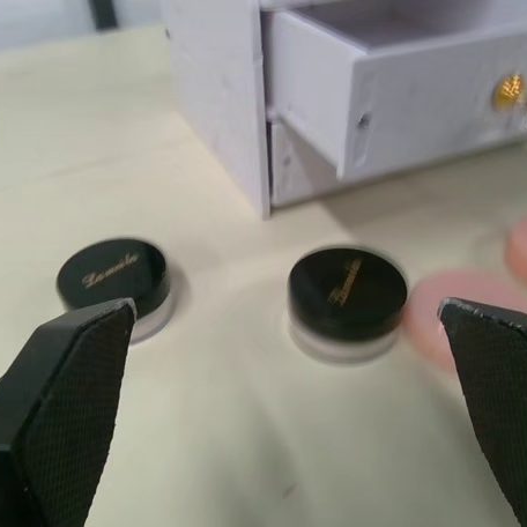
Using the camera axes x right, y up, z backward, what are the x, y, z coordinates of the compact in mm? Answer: (-59, 3, -220)
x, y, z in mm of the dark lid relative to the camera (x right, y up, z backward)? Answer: (45, -8, -195)
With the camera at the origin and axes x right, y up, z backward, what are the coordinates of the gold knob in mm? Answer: (110, 74, -184)
